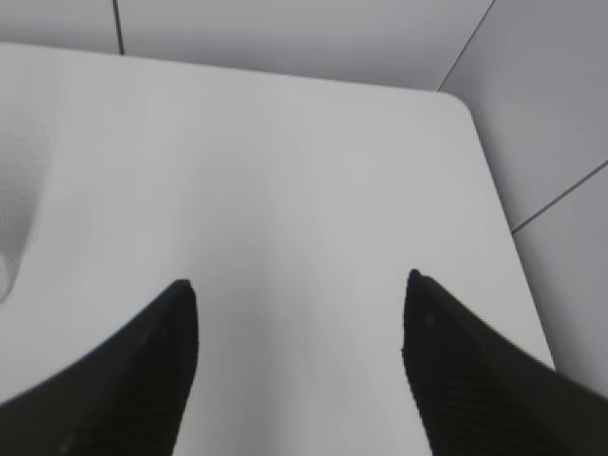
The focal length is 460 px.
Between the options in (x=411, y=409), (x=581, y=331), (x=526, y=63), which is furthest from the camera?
(x=526, y=63)

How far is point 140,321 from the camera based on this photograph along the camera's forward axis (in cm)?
9.4

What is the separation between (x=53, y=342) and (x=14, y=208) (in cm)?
11.5

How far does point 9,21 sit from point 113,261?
27.1 cm

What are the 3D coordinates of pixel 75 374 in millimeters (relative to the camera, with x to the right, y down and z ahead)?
(-37, 26, 76)

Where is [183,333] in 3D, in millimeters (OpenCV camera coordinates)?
(-28, 28, 108)

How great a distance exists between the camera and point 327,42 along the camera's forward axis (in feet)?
1.646

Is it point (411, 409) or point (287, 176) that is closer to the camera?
point (411, 409)

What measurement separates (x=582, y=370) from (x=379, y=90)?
1.123ft

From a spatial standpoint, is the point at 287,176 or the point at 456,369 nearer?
the point at 456,369

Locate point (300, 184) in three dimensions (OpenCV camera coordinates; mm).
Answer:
(-5, -25, 440)

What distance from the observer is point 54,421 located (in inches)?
2.54

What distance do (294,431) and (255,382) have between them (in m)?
0.043

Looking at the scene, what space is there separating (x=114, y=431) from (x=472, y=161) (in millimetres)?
491

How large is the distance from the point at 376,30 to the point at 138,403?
483 mm

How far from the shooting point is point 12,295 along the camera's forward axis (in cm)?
33.1

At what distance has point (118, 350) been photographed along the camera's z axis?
83mm

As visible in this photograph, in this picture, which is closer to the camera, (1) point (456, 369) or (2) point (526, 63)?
(1) point (456, 369)

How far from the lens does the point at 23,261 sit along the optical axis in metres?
0.346

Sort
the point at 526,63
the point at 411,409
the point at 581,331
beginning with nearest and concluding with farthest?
the point at 411,409 → the point at 581,331 → the point at 526,63

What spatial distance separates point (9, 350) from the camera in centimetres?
31.4

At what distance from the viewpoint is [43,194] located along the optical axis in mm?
377

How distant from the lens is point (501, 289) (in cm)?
42.7
